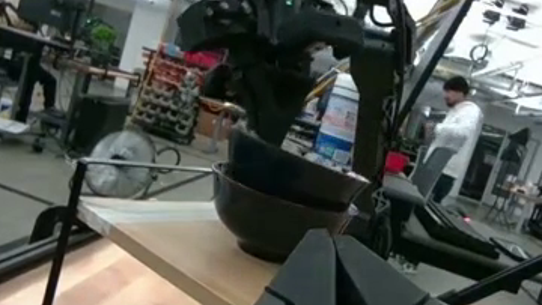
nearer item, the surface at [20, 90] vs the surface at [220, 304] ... the surface at [220, 304]
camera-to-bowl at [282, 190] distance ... 34 centimetres
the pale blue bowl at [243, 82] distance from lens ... not in frame
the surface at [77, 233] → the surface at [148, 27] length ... 272 centimetres
